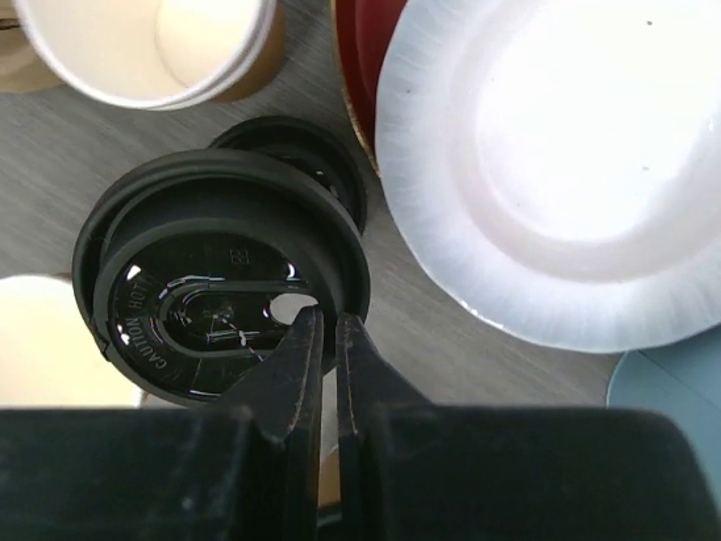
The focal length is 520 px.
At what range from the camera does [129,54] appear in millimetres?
213

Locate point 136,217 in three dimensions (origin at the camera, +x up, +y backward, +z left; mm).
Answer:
(14, -131, 58)

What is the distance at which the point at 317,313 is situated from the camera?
0.449 feet

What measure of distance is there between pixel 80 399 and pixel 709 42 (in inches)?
13.32

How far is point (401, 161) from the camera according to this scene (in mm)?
236

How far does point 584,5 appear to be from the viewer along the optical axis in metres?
0.240

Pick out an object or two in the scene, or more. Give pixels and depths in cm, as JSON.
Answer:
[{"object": "red plate", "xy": [370, 25], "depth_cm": 25.8}, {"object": "black lid", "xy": [192, 275], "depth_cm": 13.7}, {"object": "white plate", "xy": [574, 144], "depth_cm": 25.9}]

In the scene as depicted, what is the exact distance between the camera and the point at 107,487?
0.030 m

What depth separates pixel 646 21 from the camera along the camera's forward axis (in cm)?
24.4

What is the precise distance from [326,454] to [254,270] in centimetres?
5.1

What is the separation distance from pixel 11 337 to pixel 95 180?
0.330 ft

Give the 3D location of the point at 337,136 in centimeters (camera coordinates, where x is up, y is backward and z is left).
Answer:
(7.2, -27.6, 1.3)

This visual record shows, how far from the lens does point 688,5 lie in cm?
23.7

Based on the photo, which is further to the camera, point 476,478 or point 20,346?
point 20,346

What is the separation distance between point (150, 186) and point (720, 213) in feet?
0.827

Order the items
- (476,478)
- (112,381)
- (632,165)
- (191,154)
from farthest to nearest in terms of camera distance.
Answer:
(632,165)
(112,381)
(191,154)
(476,478)

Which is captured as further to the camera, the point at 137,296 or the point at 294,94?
the point at 294,94

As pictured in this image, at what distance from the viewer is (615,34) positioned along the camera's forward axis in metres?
0.246
